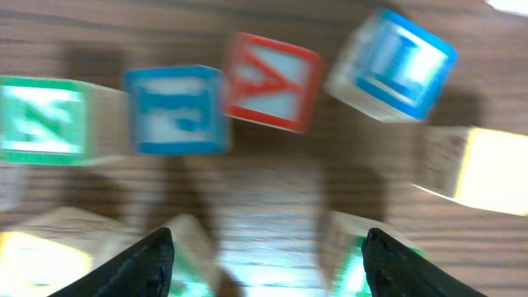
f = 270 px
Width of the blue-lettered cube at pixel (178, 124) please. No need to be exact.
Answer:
In reality, the blue-lettered cube at pixel (178, 124) is 3 cm wide.
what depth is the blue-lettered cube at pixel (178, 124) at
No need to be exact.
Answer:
The photo places the blue-lettered cube at pixel (178, 124) at a depth of 10 cm.
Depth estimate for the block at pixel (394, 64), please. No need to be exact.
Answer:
The range from the camera to the block at pixel (394, 64) is 10 cm.
